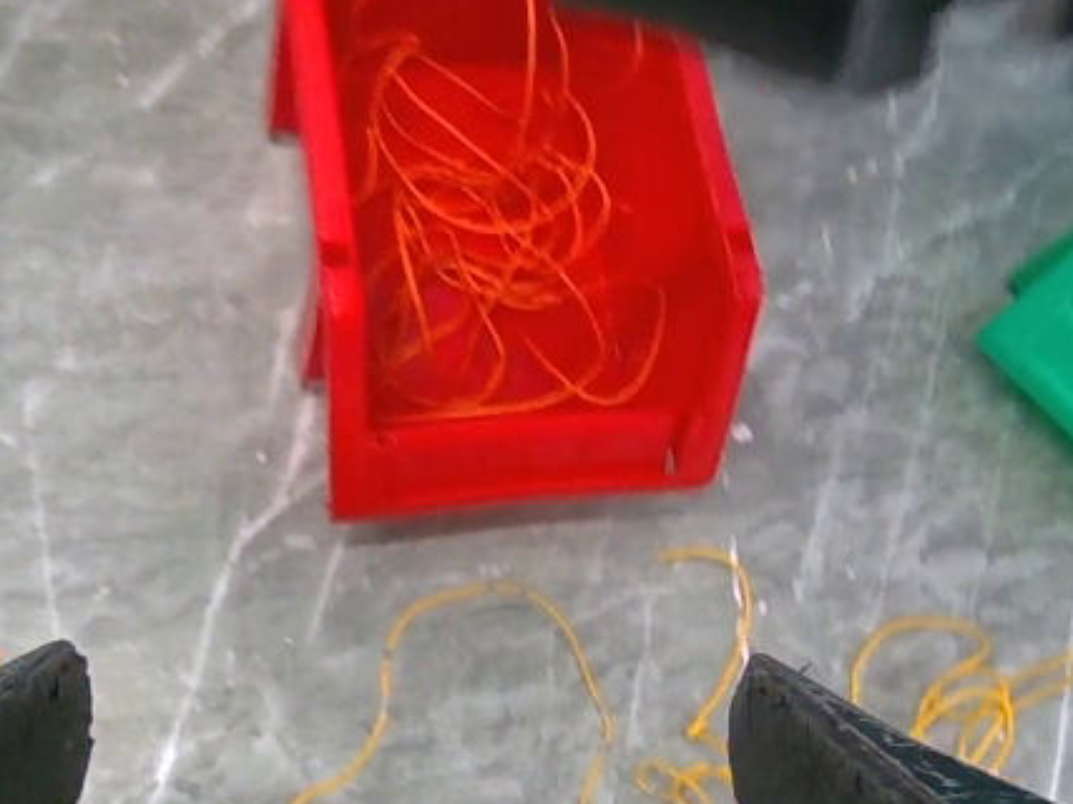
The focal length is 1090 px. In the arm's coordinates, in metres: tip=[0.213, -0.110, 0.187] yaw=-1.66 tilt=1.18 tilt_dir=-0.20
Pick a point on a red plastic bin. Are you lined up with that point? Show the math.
Red plastic bin: pixel (667, 270)
Spot straight below the gripper: (283, 763)
Gap right in the picture ≈ 0.103 m
Gap up in the picture ≈ 0.145 m
Picture right, in the arm's axes = (cos(yaw), sin(yaw)) = (cos(-1.66), sin(-1.66)) = (-0.089, -0.996)
Picture up, in the arm's axes = (-sin(yaw), cos(yaw)) = (0.996, -0.089)
Move = gap right × picture right + gap up × picture up = 0.103 × (-0.089, -0.996) + 0.145 × (0.996, -0.089) = (0.135, -0.115) m
Target = tip + move = (0.213, -0.110) + (0.135, -0.115) = (0.348, -0.225) m
Length of the move = √(0.135² + (-0.115)²) = 0.177 m
Lined up (within 0.02 m)? 0.177 ≥ 0.02, so no
